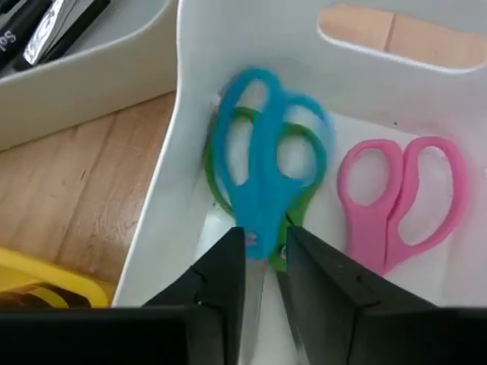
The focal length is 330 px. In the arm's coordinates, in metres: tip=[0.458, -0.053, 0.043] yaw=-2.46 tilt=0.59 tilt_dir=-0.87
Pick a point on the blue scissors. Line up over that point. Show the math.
Blue scissors: at (261, 198)
Where the gripper would land: (263, 248)
Error right in the picture ≈ 0.000 m
Error up in the picture ≈ 0.022 m
Picture right, in the arm's axes = (cos(yaw), sin(yaw)) = (cos(-2.46), sin(-2.46)) = (-0.777, -0.630)
Picture up, in the arm's axes = (-sin(yaw), cos(yaw)) = (0.630, -0.777)
Move = error right · picture right + error up · picture up = 0.000 · (-0.777, -0.630) + 0.022 · (0.630, -0.777) = (0.014, -0.017) m
Goal = tip + move = (0.458, -0.053) + (0.014, -0.017) = (0.472, -0.070) m
Length of the move = √(0.014² + (-0.017)²) = 0.022 m
Lined up already (within 0.02 m)? 0.022 ≥ 0.02, so no
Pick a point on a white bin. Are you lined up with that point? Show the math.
White bin: at (394, 97)
Where the gripper would land: (263, 248)
Error right in the picture ≈ 0.055 m
Error up in the picture ≈ 0.062 m
Picture right, in the arm's axes = (cos(yaw), sin(yaw)) = (cos(-2.46), sin(-2.46)) = (-0.777, -0.630)
Picture up, in the arm's axes = (-sin(yaw), cos(yaw)) = (0.630, -0.777)
Move = error right · picture right + error up · picture up = 0.055 · (-0.777, -0.630) + 0.062 · (0.630, -0.777) = (-0.004, -0.083) m
Goal = tip + move = (0.458, -0.053) + (-0.004, -0.083) = (0.454, -0.136) m
Length of the move = √((-0.004)² + (-0.083)²) = 0.083 m
Lined up (within 0.02 m)? 0.083 ≥ 0.02, so no
